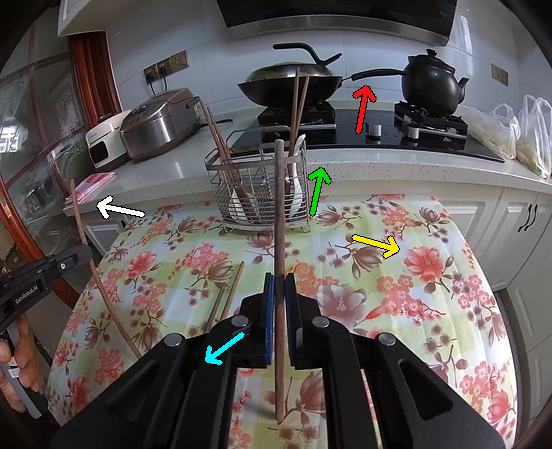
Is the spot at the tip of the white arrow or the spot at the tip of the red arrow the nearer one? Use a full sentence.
Depth-wise, of the spot at the tip of the white arrow and the spot at the tip of the red arrow, the nearer is the spot at the tip of the white arrow.
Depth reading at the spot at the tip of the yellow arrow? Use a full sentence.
From the lens, the spot at the tip of the yellow arrow is about 31.6cm away.
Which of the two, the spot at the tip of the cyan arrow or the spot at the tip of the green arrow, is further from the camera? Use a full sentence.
Of the spot at the tip of the cyan arrow and the spot at the tip of the green arrow, the more remote from the camera is the spot at the tip of the green arrow.
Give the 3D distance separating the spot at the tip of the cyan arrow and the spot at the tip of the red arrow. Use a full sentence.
The Euclidean distance from the spot at the tip of the cyan arrow to the spot at the tip of the red arrow measures 102.4cm.
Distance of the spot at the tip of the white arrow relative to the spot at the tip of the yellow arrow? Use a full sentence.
The distance separating the spot at the tip of the yellow arrow and the spot at the tip of the white arrow is roughly 79.4cm.
